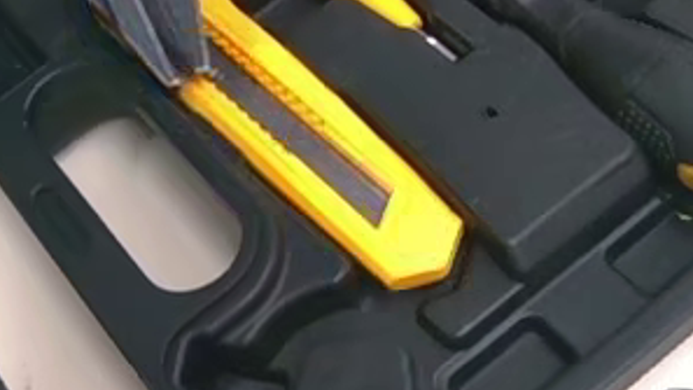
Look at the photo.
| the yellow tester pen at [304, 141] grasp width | 28 mm |
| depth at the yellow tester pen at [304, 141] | 231 mm |
